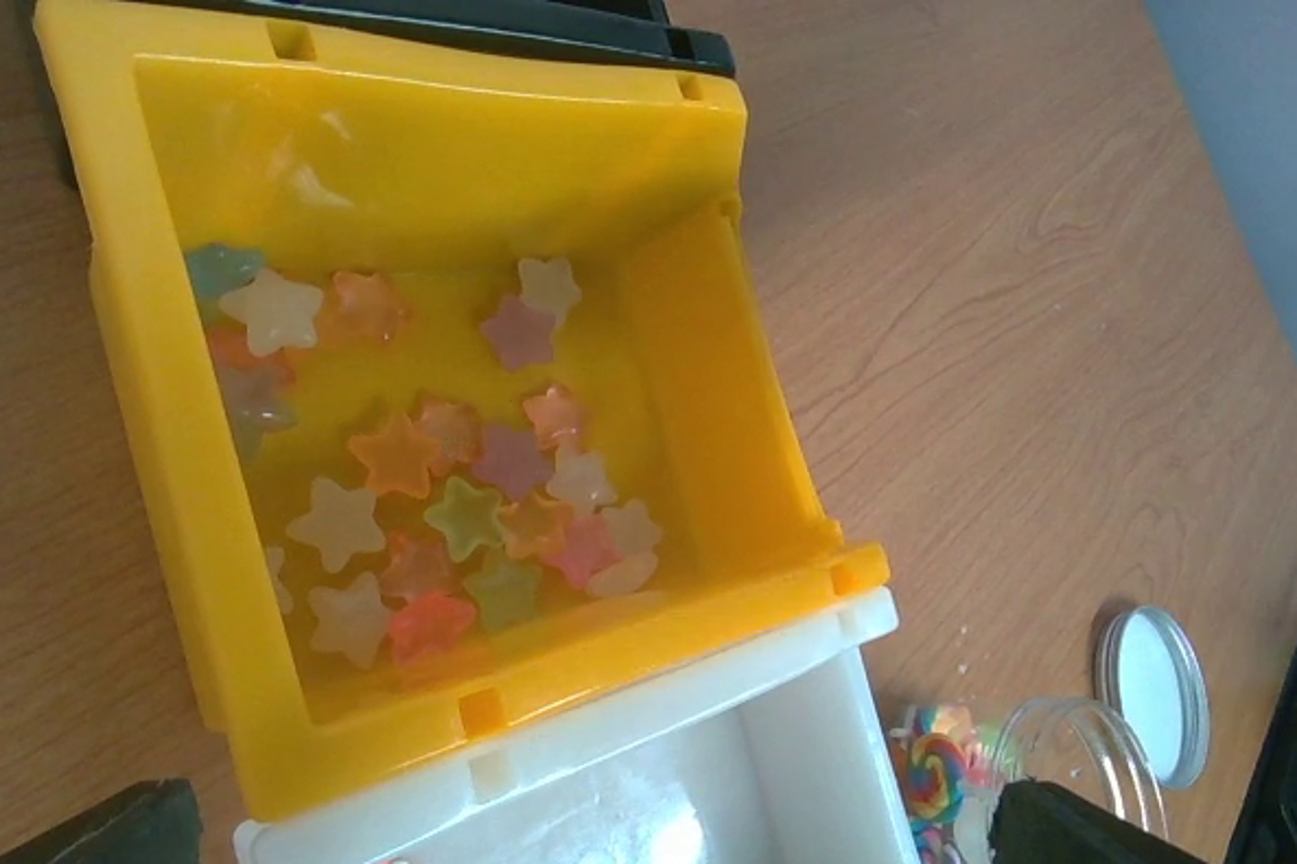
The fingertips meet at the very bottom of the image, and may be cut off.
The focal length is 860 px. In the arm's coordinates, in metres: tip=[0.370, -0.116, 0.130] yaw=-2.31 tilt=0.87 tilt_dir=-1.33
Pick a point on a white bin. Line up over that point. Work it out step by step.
White bin: at (718, 792)
Spot straight below the gripper: (451, 816)
Offset right in the picture ≈ 0.120 m
Offset up in the picture ≈ -0.001 m
Picture right, in the arm's axes = (cos(yaw), sin(yaw)) = (cos(-2.31), sin(-2.31)) = (-0.674, -0.739)
Picture up, in the arm's axes = (-sin(yaw), cos(yaw)) = (0.739, -0.674)
Move = offset right × picture right + offset up × picture up = 0.120 × (-0.674, -0.739) + (-0.001) × (0.739, -0.674) = (-0.082, -0.088) m
Goal = tip + move = (0.370, -0.116) + (-0.082, -0.088) = (0.288, -0.204) m
Length of the move = √((-0.082)² + (-0.088)²) = 0.120 m
Already lined up (within 0.02 m)? 0.120 ≥ 0.02, so no
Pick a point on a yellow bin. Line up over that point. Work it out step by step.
Yellow bin: at (333, 152)
Spot straight below the gripper: (451, 816)
Offset right in the picture ≈ -0.021 m
Offset up in the picture ≈ 0.120 m
Picture right, in the arm's axes = (cos(yaw), sin(yaw)) = (cos(-2.31), sin(-2.31)) = (-0.674, -0.739)
Picture up, in the arm's axes = (-sin(yaw), cos(yaw)) = (0.739, -0.674)
Move = offset right × picture right + offset up × picture up = -0.021 × (-0.674, -0.739) + 0.120 × (0.739, -0.674) = (0.103, -0.065) m
Goal = tip + move = (0.370, -0.116) + (0.103, -0.065) = (0.473, -0.181) m
Length of the move = √(0.103² + (-0.065)²) = 0.122 m
Already lined up (within 0.02 m)? 0.122 ≥ 0.02, so no
